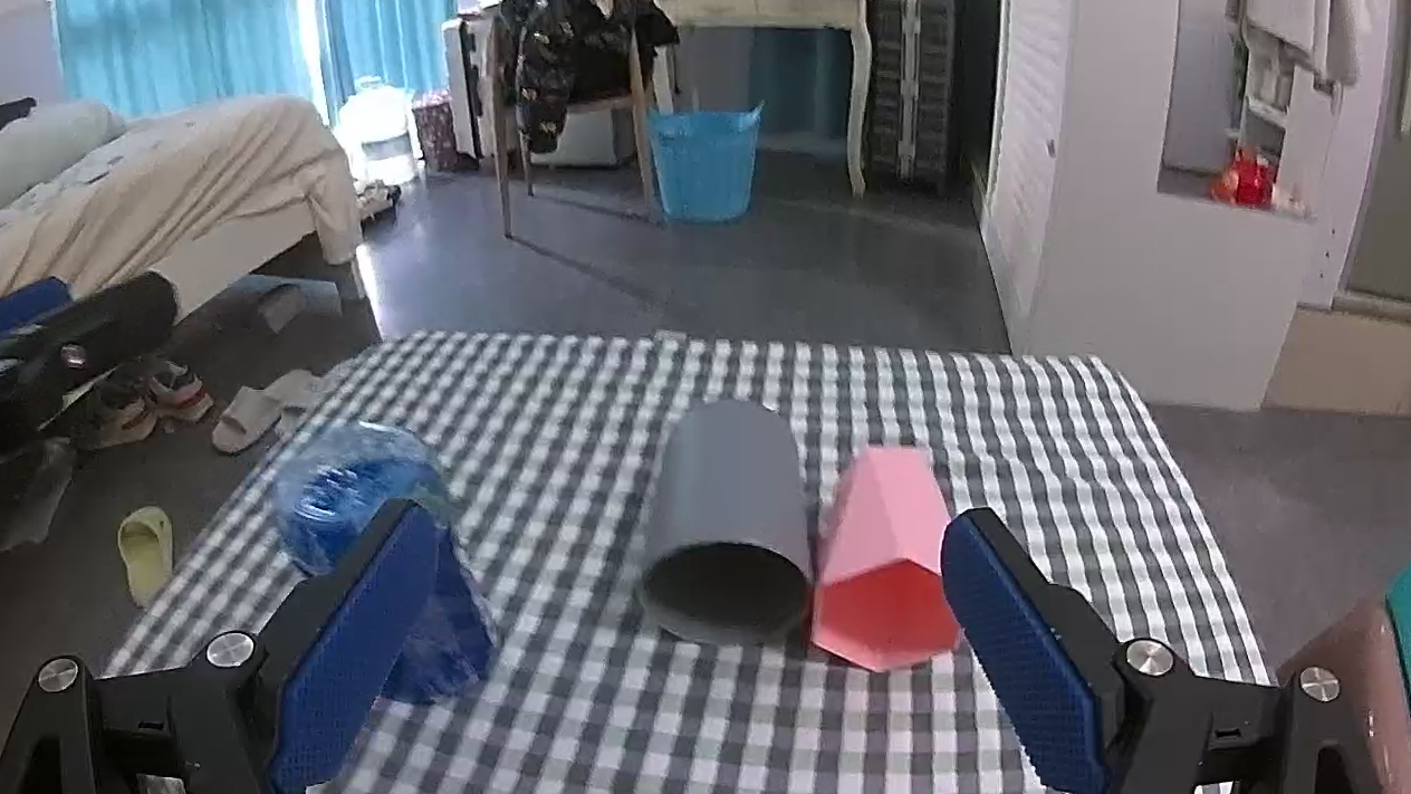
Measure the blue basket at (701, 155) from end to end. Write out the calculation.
Actual size ≈ 33.6 cm
Edge pixels: (706, 113), (712, 221)
Size in pixels = sqrt((712 - 706)^2 + (221 - 113)^2) = 108 px
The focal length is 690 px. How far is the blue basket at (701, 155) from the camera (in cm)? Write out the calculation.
Depth = focal length * actual size / size in pixels = 690 * 33.6 / 108 = 214.7 cm
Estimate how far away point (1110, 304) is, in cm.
111.2
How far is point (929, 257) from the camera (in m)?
1.862
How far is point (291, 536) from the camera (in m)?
0.206
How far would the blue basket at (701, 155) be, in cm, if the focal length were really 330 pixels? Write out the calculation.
Depth = focal length * actual size / size in pixels = 330 * 33.6 / 108 = 102.7 cm
